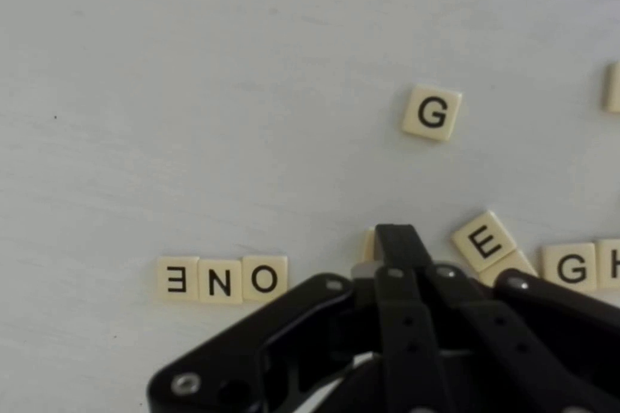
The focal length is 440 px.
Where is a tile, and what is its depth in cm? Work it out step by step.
Location: (482, 240)
Endpoints: (463, 255), (504, 227)
Size in the image = √((504 − 463)² + (255 − 227)²) = 50 px
Real size ≈ 1.9 cm
Depth = focal length × real size / size in the image = 440 × 1.9 / 50 = 16.7 cm
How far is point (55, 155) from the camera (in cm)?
19.2
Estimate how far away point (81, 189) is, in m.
0.193
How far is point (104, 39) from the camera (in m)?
0.183
